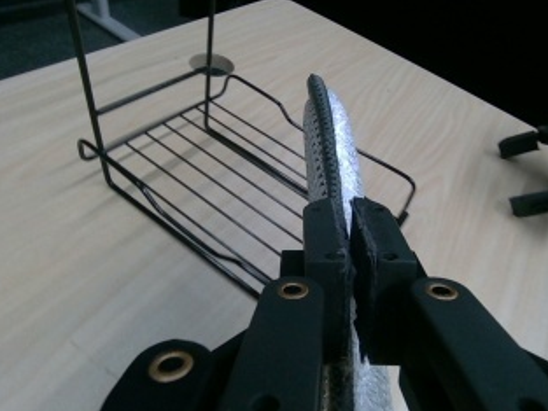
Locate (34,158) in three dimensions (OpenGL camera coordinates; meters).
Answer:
(-0.180, 0.036, -0.304)

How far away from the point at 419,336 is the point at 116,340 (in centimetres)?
20.5

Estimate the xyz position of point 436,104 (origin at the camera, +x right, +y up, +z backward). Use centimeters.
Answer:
(21.4, 13.3, -48.0)

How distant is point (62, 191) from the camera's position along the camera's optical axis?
28.9cm

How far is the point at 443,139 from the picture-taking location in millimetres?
429

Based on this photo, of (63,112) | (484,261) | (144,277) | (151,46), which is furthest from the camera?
(151,46)

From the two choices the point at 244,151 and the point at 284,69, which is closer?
the point at 244,151

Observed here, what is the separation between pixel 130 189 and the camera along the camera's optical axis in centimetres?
30.0

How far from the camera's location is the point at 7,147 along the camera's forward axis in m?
0.307

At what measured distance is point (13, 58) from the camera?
4.687ft

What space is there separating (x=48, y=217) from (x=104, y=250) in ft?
0.155

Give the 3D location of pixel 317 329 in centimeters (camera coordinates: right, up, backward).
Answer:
(0.7, -2.0, -6.1)

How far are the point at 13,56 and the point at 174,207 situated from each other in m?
1.516

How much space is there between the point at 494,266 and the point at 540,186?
0.530ft

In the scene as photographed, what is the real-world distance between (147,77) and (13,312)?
257mm

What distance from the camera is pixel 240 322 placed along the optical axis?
9.62 inches

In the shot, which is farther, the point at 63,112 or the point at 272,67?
the point at 272,67

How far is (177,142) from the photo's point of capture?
0.344 meters

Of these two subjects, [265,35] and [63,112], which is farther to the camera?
[265,35]

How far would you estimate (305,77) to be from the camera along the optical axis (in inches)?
18.04

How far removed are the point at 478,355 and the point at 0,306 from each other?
0.257m

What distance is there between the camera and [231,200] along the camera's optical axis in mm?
310

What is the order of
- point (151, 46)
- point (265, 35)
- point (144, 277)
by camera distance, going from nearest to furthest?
point (144, 277)
point (151, 46)
point (265, 35)
